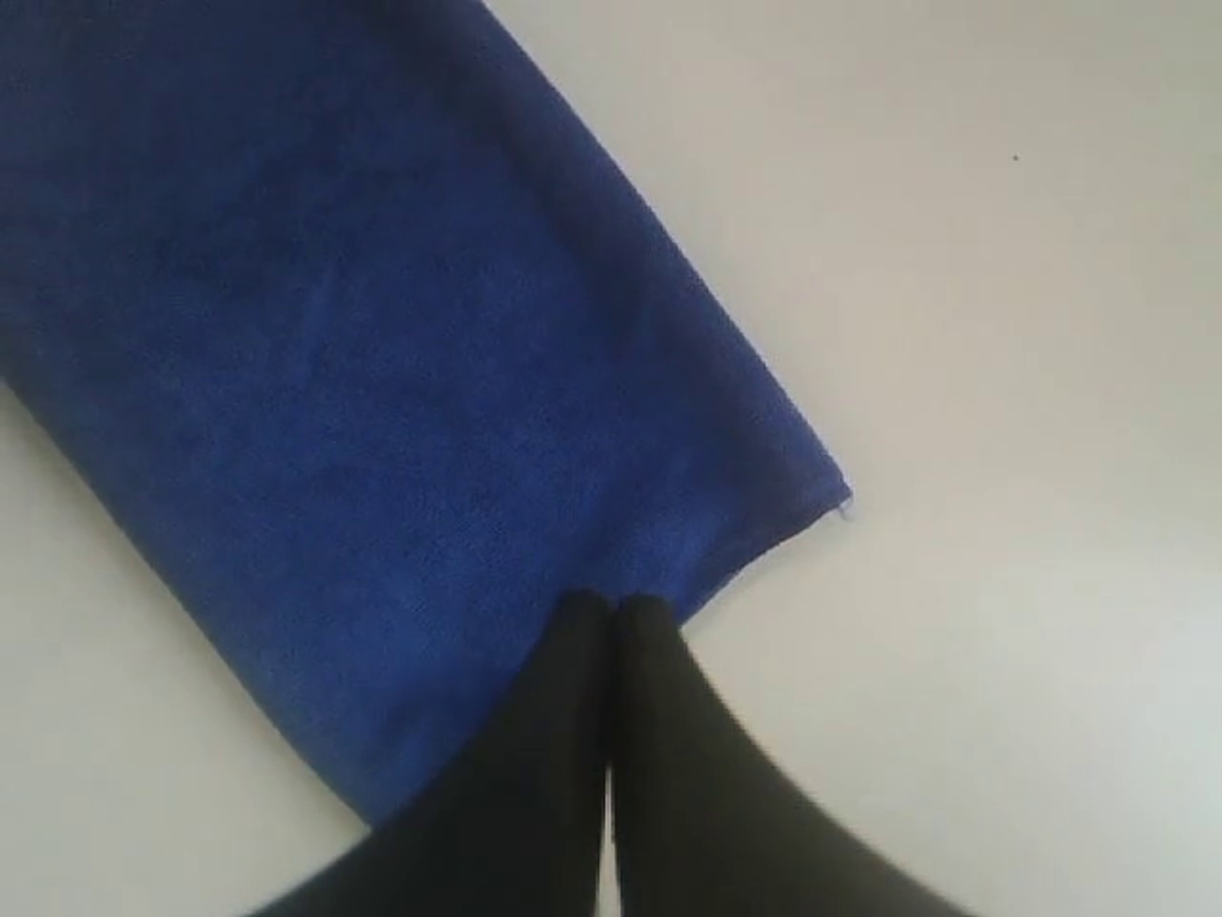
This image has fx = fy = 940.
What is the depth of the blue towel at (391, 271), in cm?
25.0
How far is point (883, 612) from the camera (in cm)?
28.5
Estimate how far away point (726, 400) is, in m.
0.261
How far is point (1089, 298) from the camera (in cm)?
30.6
